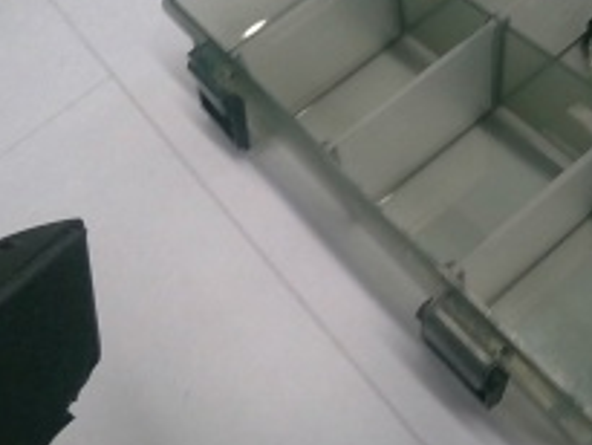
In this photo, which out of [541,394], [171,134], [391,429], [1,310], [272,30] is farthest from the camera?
[171,134]

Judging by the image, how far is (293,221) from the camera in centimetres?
20.8

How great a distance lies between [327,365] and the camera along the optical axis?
0.602 ft

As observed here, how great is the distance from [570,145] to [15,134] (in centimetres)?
20.9

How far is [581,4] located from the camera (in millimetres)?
194

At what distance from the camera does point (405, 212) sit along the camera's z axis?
19.8 cm

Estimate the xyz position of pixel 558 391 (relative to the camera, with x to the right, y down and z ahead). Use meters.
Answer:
(0.054, 0.035, 0.126)

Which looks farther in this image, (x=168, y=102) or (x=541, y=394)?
(x=168, y=102)

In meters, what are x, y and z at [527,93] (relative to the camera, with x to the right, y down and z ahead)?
(0.070, -0.039, 0.185)

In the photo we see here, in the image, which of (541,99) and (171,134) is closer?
(541,99)

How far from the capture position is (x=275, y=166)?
219mm

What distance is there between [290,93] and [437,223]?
68 mm

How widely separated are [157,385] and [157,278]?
0.116ft

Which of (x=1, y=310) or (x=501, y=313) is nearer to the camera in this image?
(x=1, y=310)

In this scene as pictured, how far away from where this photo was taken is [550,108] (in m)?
0.18

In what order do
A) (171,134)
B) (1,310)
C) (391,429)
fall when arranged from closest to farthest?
(1,310)
(391,429)
(171,134)

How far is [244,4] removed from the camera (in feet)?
0.78

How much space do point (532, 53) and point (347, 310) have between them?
0.299 ft

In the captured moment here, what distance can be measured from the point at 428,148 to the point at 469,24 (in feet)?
0.13

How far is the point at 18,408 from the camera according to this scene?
0.07m

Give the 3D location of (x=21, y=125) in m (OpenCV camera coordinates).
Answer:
(-0.109, -0.039, 0.259)

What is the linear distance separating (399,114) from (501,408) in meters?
0.09

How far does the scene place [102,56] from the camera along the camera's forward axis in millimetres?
267
